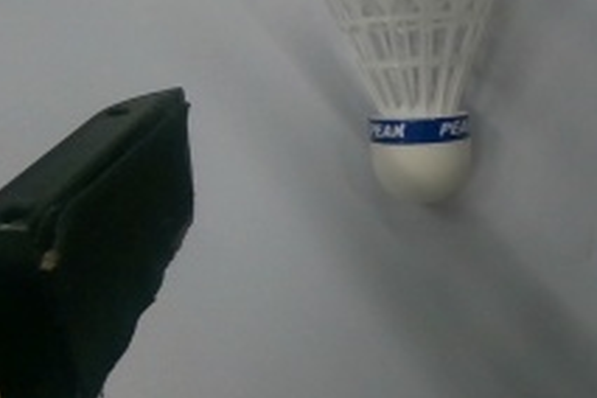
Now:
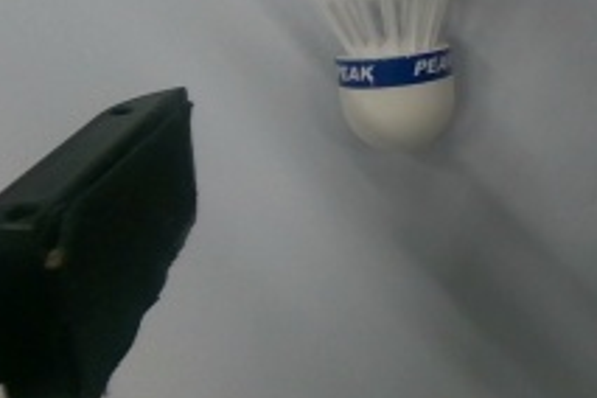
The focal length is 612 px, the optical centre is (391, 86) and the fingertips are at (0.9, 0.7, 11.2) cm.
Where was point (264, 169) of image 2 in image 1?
[293, 216]
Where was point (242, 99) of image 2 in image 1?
[276, 152]
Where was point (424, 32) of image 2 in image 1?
[449, 98]
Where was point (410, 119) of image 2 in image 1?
[434, 172]
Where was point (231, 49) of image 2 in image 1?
[269, 107]
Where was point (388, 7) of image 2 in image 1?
[420, 75]
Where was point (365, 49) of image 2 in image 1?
[397, 110]
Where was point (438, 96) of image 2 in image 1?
[458, 155]
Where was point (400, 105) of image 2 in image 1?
[425, 160]
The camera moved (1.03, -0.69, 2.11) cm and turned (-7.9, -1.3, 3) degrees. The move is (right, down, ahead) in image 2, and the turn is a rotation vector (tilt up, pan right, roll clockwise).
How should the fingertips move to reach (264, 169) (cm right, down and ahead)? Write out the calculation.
Same point in image 1: (293, 216)
Lens distortion: small
With the camera's turn undone = (293, 216) rotated by (7.9, 1.3, -3) degrees = (314, 134)
Parallax in x = 314 − 264 = 50 px
Pixels from centre = 314 − 391 = -77 px
Depth = (focal length × move right − pixels from centre × move ahead) / parallax = (612 × 1.03 − (-77) × 2.11) / 50 = (630.36 − (-162.47)) / 50 = 792.83 / 50 = 15.9 cm
Right of the camera = (x − centre x) × depth / focal length = (264 − 391) × 15.9 / 612 = -3.3 cm
Down from the camera = (y − centre y) × depth / focal length = (169 − 86) × 15.9 / 612 = 2.2 cm
From the fingertips = (right, down, depth) − fingertips = (-3.3, 2.2, 15.9) − (0.9, 0.7, 11.2) = (-4.2, 1.5, 4.7) cm
Would the fingertips close on that exact spot? no
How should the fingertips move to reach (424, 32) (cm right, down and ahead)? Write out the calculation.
Same point in image 1: (449, 98)
Lens distortion: small
With the camera's turn undone = (449, 98) rotated by (7.9, 1.3, -3) degrees = (462, 10)
Parallax in x = 462 − 424 = 38 px
Pixels from centre = 462 − 391 = 71 px
Depth = (focal length × move right − pixels from centre × move ahead) / parallax = (612 × 1.03 − 71 × 2.11) / 38 = (630.36 − 149.81) / 38 = 480.55 / 38 = 12.6 cm
Right of the camera = (x − centre x) × depth / focal length = (424 − 391) × 12.6 / 612 = 0.7 cm
Down from the camera = (y − centre y) × depth / focal length = (32 − 86) × 12.6 / 612 = -1.1 cm
From the fingertips = (right, down, depth) − fingertips = (0.7, -1.1, 12.6) − (0.9, 0.7, 11.2) = (-0.2, -1.8, 1.4) cm
Would the fingertips close on that exact spot? no
